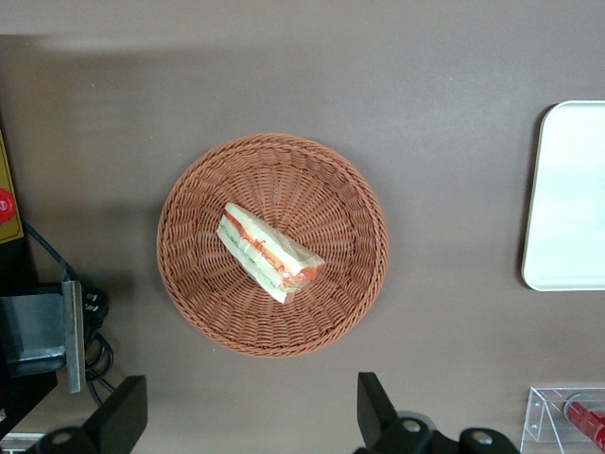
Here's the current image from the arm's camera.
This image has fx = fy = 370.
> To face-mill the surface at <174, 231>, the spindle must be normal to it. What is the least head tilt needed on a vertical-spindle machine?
Approximately 62°.
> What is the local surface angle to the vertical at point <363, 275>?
Approximately 30°.
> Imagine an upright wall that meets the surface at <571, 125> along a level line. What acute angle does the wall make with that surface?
Approximately 89°.
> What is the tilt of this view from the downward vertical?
Approximately 11°.
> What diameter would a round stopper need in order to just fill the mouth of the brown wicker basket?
Approximately 11 inches.
